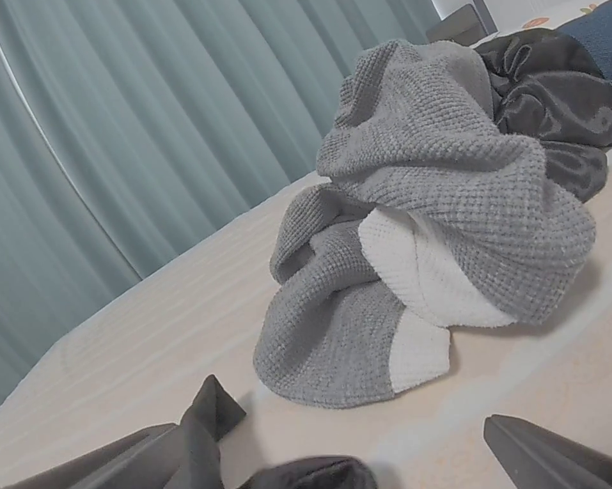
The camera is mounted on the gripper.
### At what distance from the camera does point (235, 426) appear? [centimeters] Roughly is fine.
approximately 16 cm

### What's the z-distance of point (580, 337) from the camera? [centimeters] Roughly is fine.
approximately 10 cm

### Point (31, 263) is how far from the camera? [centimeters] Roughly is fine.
approximately 121 cm

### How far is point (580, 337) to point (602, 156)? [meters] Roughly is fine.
approximately 0.14 m

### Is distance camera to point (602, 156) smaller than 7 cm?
no

